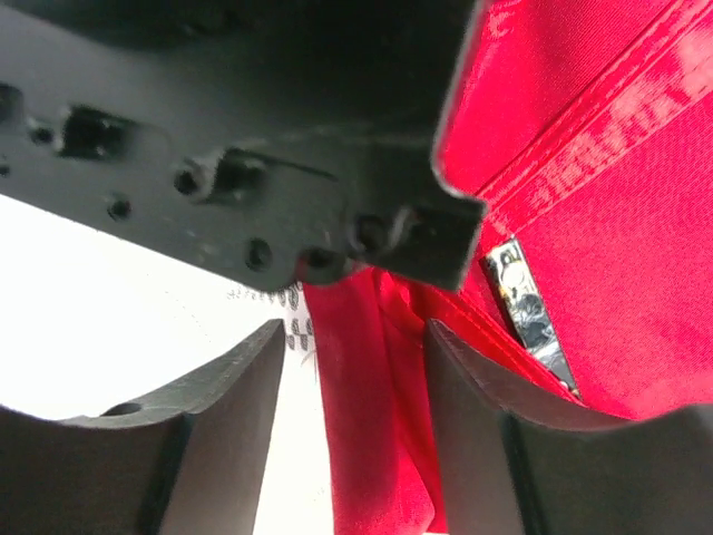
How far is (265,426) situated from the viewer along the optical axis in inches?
4.70

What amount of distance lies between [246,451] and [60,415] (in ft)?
0.418

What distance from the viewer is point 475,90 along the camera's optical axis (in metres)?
0.130

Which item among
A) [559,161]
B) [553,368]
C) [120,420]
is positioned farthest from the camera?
[553,368]

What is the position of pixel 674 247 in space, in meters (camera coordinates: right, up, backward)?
(0.105, 0.008, -0.143)

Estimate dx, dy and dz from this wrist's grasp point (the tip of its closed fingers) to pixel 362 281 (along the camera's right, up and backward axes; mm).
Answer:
(3, 16, 9)

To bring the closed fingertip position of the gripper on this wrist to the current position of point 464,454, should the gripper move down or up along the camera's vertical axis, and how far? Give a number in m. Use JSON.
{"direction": "down", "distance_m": 0.020}

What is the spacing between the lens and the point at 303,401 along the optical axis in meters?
0.173

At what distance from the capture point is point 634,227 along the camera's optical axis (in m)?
0.142

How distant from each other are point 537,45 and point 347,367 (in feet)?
0.364

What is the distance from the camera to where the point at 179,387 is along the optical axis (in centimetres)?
8.7

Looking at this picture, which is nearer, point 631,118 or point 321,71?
point 321,71

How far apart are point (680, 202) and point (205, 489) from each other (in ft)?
0.514

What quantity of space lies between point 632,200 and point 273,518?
0.188 m

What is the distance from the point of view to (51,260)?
16.2 centimetres

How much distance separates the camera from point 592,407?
0.537 ft

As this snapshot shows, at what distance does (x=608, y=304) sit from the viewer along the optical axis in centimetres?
15.1

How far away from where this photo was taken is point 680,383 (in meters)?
0.159

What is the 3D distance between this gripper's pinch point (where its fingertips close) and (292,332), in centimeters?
2.8

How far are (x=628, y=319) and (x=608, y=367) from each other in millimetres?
19

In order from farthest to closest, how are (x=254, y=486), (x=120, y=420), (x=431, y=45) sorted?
(x=254, y=486) > (x=120, y=420) > (x=431, y=45)

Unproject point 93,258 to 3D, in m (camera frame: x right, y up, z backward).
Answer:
(-0.098, 0.005, -0.160)

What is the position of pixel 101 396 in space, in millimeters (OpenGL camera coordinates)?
(-104, -50, -177)

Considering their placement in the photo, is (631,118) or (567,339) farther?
(567,339)

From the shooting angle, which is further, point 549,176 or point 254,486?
point 549,176

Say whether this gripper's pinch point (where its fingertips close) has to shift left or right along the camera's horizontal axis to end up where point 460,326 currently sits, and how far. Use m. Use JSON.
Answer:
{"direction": "right", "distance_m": 0.035}

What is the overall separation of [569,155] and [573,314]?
0.056m
